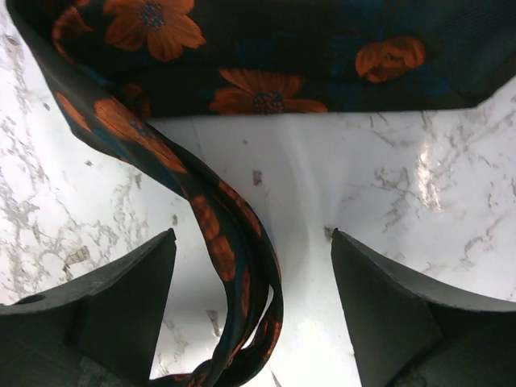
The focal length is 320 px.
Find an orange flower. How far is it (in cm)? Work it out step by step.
Position in the image: (158, 22)
Opposite edges: (106, 31), (200, 31)
Apparent size = 200 - 106 = 94 px
Actual size ≈ 3.9 cm
Distance = focal length · actual size / apparent size = 320 · 3.9 / 94 = 13.3 cm
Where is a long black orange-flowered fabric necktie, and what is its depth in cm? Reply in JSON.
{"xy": [122, 62], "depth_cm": 13.7}
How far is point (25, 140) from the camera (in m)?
0.187
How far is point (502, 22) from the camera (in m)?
0.104
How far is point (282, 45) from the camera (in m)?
0.120
